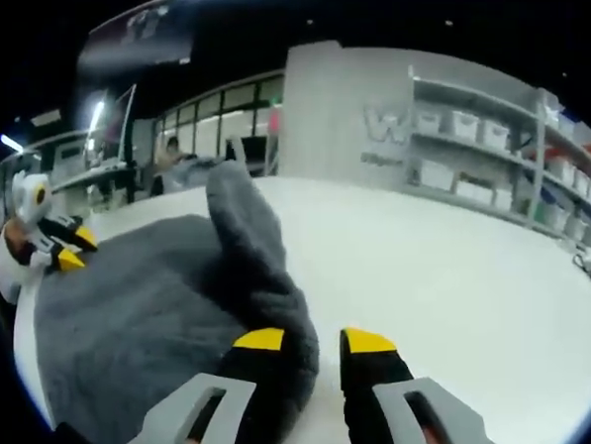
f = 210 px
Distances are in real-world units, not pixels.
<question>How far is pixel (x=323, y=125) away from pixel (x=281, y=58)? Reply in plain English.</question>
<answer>Pixel (x=281, y=58) lies at a distance from pixel (x=323, y=125) of about 1.64 metres.</answer>
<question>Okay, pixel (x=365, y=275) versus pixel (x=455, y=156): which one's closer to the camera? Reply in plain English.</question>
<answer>Out of pixel (x=365, y=275) and pixel (x=455, y=156), closest to the camera is pixel (x=365, y=275).</answer>
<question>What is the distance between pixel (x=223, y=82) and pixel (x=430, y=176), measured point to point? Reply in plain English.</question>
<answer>Straight-line distance, pixel (x=223, y=82) to pixel (x=430, y=176): 4.20 metres.</answer>
